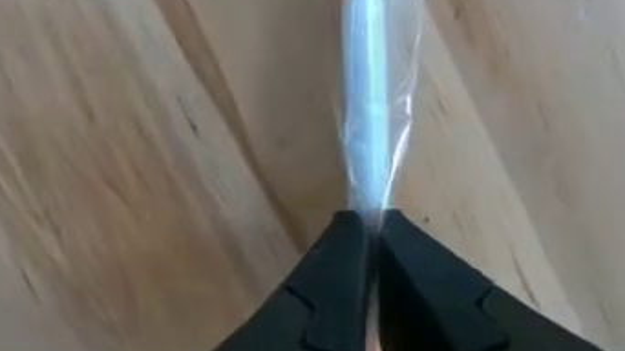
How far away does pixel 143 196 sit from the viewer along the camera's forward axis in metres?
0.11

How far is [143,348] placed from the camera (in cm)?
11.5

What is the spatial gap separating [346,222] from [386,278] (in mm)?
15

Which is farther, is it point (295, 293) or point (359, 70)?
point (359, 70)

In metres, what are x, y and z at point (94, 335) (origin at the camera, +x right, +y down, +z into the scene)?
(-0.041, 0.030, 0.113)

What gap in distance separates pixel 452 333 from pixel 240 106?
0.06 m

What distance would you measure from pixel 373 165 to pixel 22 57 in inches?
2.62

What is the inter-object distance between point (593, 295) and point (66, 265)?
110 millimetres

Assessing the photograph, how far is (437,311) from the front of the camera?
0.221 ft

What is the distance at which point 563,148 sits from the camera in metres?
0.12

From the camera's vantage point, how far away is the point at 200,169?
0.365 feet

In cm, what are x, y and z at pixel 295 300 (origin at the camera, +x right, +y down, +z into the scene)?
(-0.2, 1.5, 7.1)

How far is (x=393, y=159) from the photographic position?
118 mm

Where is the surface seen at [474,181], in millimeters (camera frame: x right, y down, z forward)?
(34, 1, 122)

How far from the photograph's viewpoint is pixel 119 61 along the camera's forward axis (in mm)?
105

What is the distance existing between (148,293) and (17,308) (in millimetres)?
23

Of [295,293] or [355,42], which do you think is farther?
[355,42]

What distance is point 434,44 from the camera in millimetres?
116

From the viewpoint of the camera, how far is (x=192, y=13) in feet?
0.35

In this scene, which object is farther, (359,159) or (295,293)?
(359,159)
